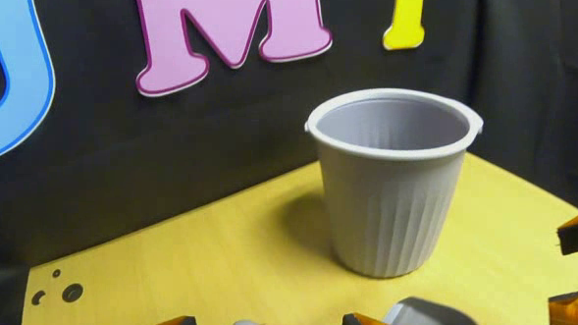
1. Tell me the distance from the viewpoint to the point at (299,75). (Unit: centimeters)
53.9
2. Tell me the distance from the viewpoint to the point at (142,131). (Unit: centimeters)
44.9
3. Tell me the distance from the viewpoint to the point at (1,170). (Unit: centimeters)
33.2
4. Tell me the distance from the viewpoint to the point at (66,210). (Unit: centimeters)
43.5
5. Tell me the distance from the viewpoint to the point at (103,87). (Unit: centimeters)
37.9
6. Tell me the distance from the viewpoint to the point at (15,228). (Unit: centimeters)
38.5
